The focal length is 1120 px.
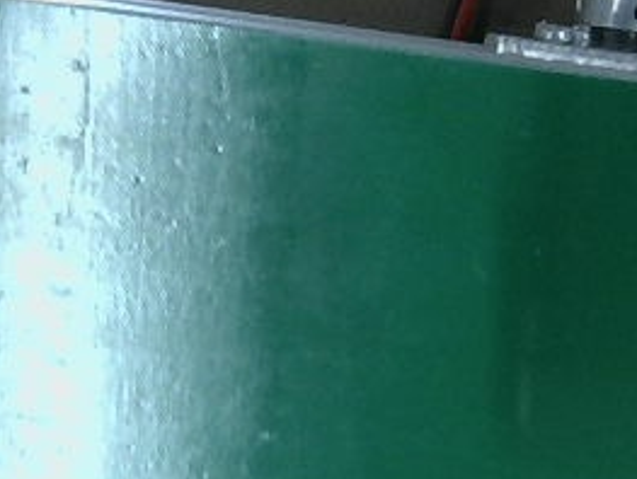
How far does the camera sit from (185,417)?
0.222 metres

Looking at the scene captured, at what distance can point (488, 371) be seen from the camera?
20.7cm

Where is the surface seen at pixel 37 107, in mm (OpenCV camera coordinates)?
(-53, -25, 216)

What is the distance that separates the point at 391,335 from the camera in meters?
0.210

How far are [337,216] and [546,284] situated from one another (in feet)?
0.132

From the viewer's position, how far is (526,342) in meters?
0.204

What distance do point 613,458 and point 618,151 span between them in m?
0.057

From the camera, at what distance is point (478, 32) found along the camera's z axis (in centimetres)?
26.1

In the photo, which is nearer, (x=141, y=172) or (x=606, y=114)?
(x=606, y=114)

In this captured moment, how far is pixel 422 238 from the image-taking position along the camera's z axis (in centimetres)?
20.5

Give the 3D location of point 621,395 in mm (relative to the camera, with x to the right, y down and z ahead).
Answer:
(55, 29, 202)

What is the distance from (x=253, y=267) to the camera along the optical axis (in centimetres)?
21.3

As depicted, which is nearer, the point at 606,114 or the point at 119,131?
the point at 606,114

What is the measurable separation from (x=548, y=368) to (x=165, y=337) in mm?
74

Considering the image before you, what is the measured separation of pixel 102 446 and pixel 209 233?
0.164 ft

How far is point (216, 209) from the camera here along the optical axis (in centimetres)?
21.2

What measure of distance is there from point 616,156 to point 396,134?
0.129 feet

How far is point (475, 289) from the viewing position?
0.671 feet

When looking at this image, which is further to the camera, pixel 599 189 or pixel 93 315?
pixel 93 315

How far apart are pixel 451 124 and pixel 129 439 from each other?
0.090 meters

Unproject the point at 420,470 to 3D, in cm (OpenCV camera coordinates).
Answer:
(2.0, 4.4, 21.4)
